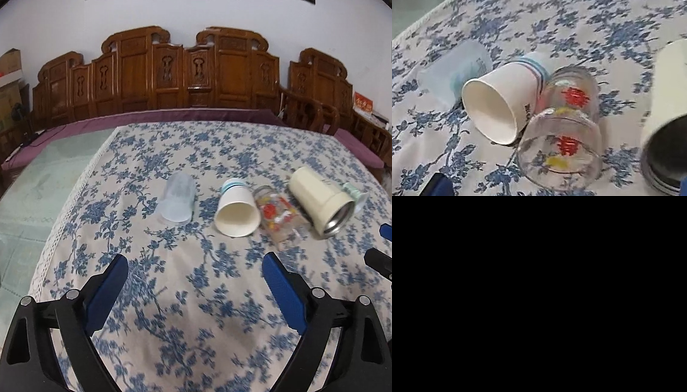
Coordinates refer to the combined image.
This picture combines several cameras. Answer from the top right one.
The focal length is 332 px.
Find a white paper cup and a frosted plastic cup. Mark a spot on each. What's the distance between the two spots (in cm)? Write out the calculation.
White paper cup: at (504, 101), depth ≈ 29.5 cm
Frosted plastic cup: at (456, 74), depth ≈ 37.8 cm
Gap across the image ≈ 8.0 cm
Depth gap = 37.8 - 29.5 = 8.3 cm
Total distance = √(gap across the image² + depth gap²) = √(8.0² + 8.3²) = 11.5 cm
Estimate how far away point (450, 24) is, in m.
0.581
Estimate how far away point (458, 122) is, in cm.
35.4
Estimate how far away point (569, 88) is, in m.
0.283
